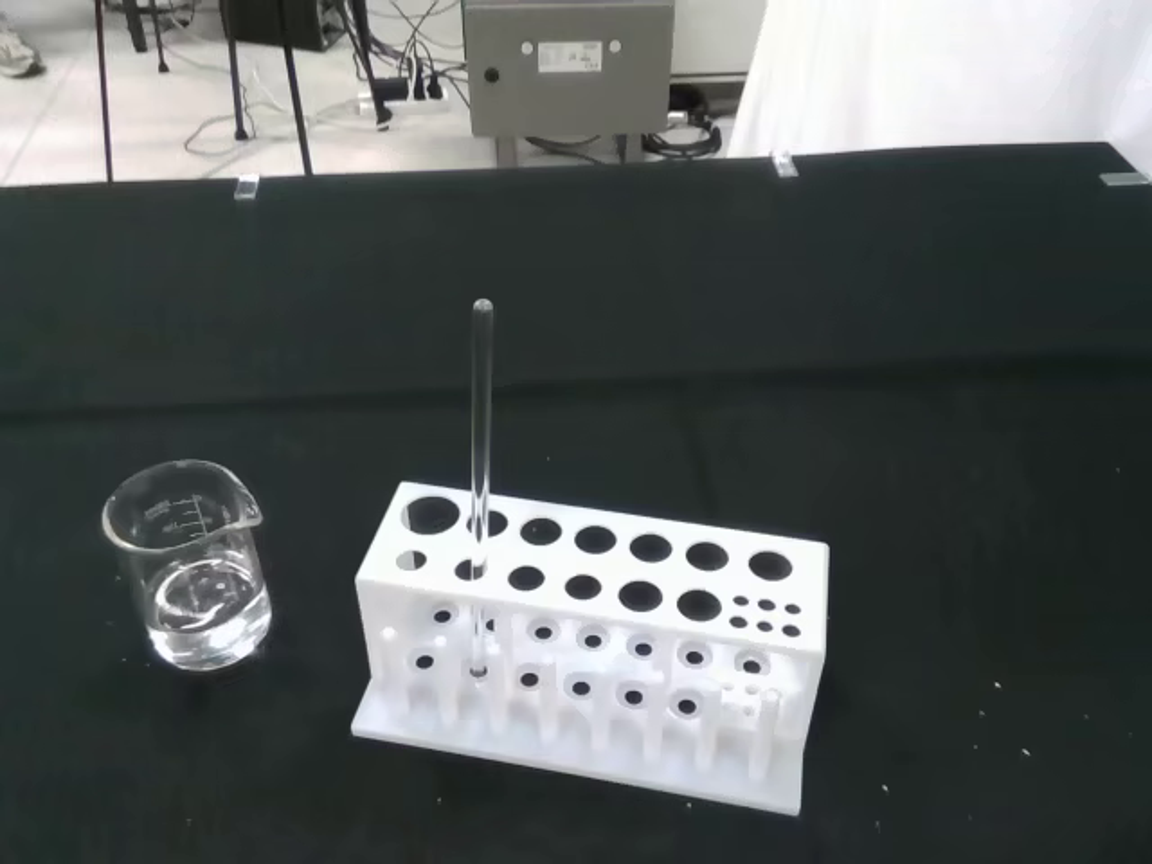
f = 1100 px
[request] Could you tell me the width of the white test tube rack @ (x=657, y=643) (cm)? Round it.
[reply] 13
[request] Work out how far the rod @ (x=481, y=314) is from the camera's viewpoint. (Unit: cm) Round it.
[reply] 44
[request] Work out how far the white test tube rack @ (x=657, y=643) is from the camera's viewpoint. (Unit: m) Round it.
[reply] 0.53
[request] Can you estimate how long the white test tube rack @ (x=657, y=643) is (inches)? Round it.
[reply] 9
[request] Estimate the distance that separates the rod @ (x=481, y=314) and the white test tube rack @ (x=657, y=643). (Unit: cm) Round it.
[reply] 19
